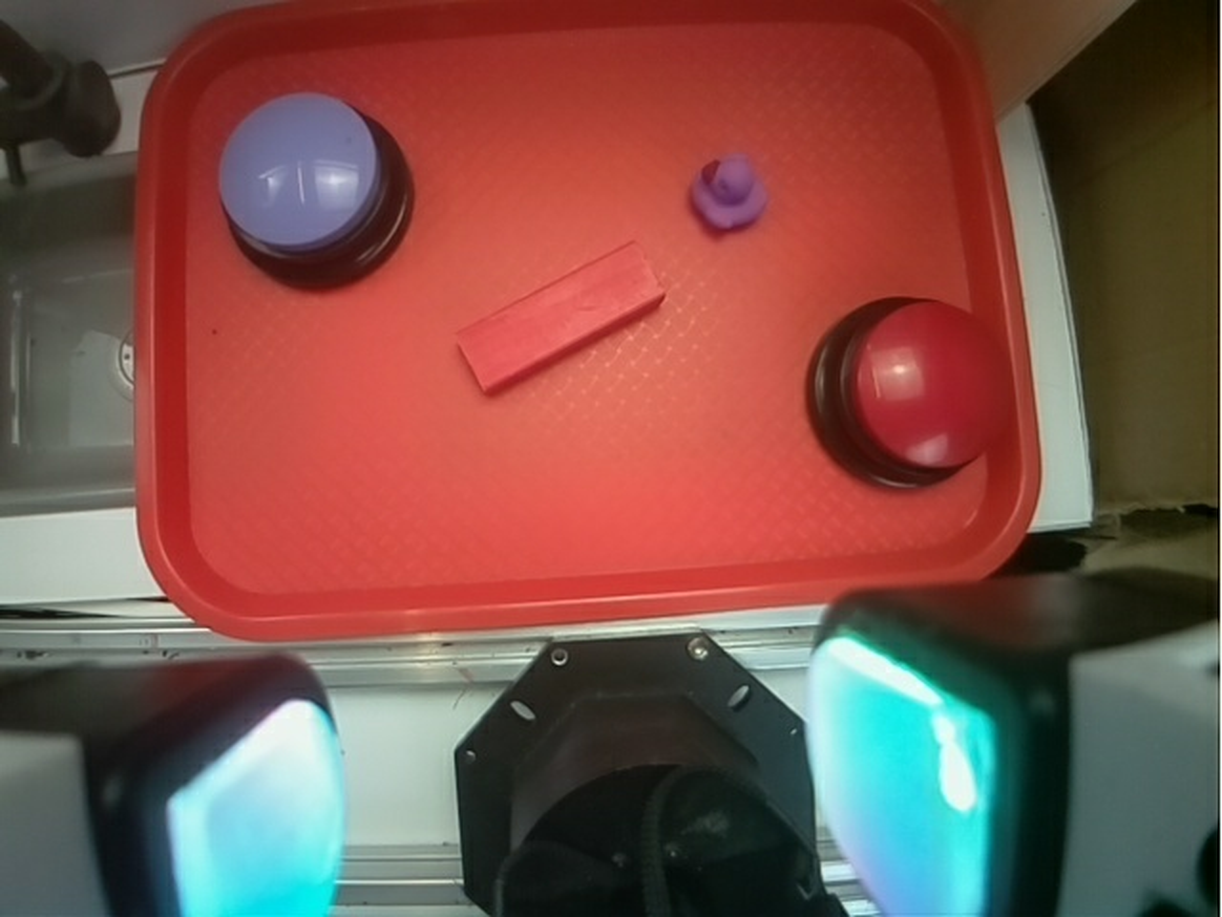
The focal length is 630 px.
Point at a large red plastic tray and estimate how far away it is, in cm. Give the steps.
Location: (571, 556)
Opposite edges: (139, 326), (1018, 292)
Apparent size = √((1018 - 139)² + (326 - 292)²) = 880 px
Real size ≈ 40.2 cm
Distance from the camera = focal length × real size / apparent size = 630 × 40.2 / 880 = 28.8 cm
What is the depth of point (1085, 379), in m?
0.307
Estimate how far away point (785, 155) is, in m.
0.294
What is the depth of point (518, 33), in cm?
29.3
